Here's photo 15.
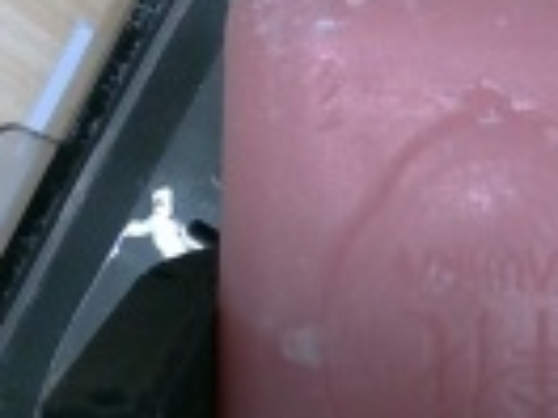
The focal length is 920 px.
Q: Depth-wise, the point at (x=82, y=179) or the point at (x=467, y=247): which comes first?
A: the point at (x=467, y=247)
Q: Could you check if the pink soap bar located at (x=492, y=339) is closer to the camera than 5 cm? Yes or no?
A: no
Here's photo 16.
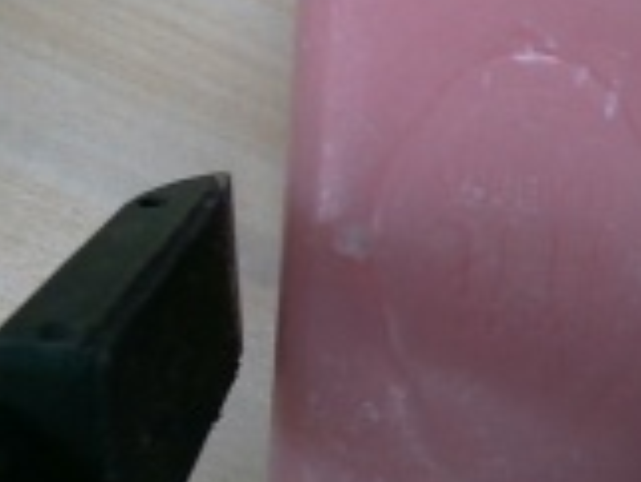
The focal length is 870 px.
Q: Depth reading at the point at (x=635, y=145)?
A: 8.9 cm
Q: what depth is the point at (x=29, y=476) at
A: 7.1 cm
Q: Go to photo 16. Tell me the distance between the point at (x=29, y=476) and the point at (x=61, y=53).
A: 7.1 cm
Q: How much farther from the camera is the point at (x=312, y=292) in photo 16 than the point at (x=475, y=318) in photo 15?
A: 2.3 cm
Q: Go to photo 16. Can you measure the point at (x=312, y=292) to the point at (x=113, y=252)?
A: 2.6 cm
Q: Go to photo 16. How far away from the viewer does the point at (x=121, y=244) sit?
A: 8.1 cm
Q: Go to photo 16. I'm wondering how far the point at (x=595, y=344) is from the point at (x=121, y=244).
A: 5.0 cm
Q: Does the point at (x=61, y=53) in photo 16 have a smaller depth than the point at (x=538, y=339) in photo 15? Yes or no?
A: no
